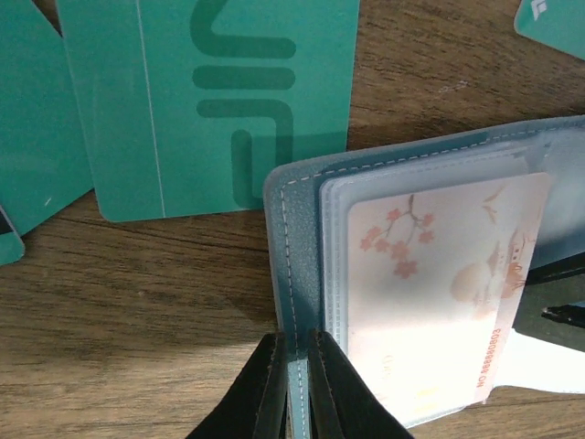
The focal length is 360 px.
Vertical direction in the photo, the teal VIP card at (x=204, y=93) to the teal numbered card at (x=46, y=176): down.
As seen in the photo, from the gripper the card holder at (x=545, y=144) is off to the right.
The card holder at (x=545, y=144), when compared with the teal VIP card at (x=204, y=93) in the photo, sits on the right.
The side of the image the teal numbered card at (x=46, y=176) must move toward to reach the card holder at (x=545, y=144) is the right.
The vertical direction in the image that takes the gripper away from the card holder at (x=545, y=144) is down.
